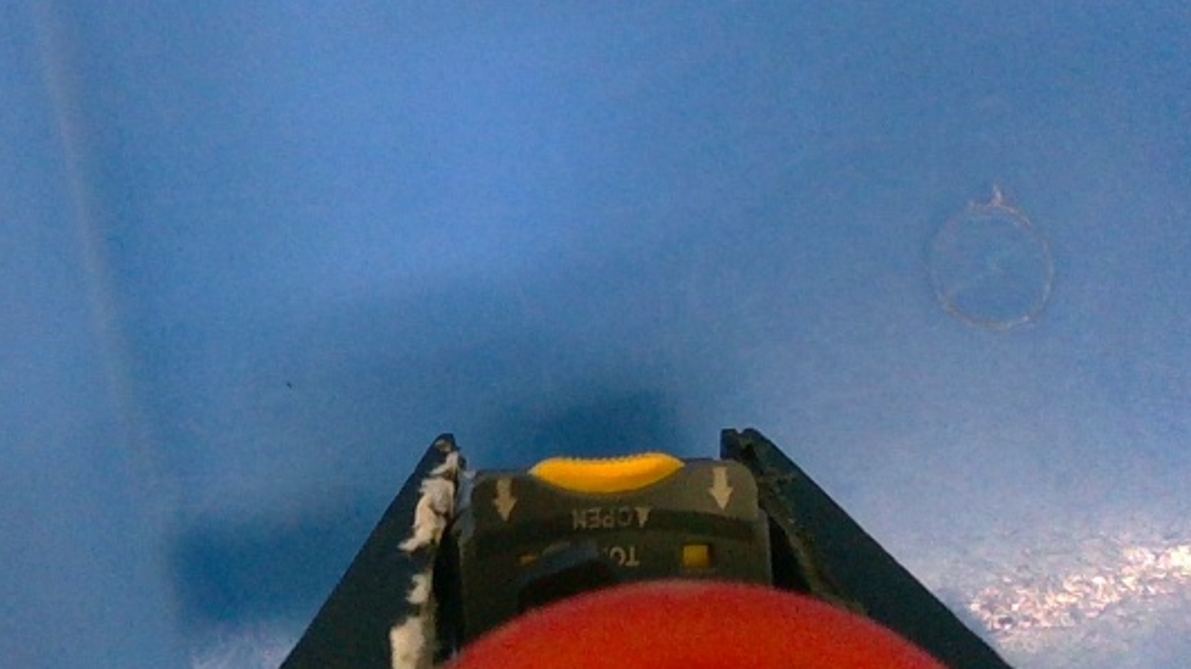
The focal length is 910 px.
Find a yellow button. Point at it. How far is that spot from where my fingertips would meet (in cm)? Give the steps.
Where the fingertips would meet: at (598, 469), depth ~ 10.0 cm
Yellow button: at (584, 477), depth ~ 8.6 cm
Forward = object depth - fingertip depth = 8.6 - 10.0 = -1.4 cm
Right of the fingertips ~ -0.3 cm
Down from the fingertips ~ -0.2 cm
Distance = sqrt(forward**2 + right**2 + down**2) = sqrt((-1.4)**2 + (-0.3)**2 + (-0.2)**2) = 1.4 cm
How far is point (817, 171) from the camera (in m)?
0.12
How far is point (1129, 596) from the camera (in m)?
0.11
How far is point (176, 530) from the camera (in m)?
0.13
